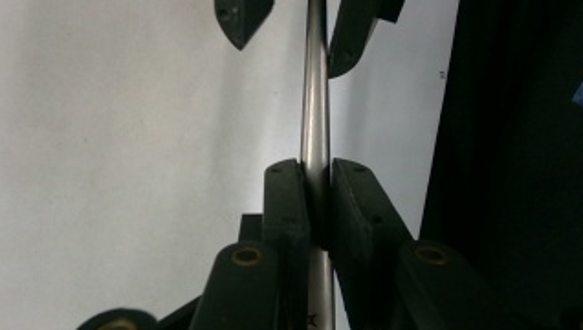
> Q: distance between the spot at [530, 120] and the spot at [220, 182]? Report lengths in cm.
approx. 14.4 centimeters
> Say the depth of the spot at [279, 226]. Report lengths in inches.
approx. 2.8 inches
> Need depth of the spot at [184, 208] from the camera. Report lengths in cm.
approx. 16.5 centimeters
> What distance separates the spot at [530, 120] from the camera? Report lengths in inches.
approx. 7.3 inches
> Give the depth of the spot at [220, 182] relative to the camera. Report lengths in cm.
approx. 16.5 centimeters
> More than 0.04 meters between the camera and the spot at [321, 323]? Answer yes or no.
yes
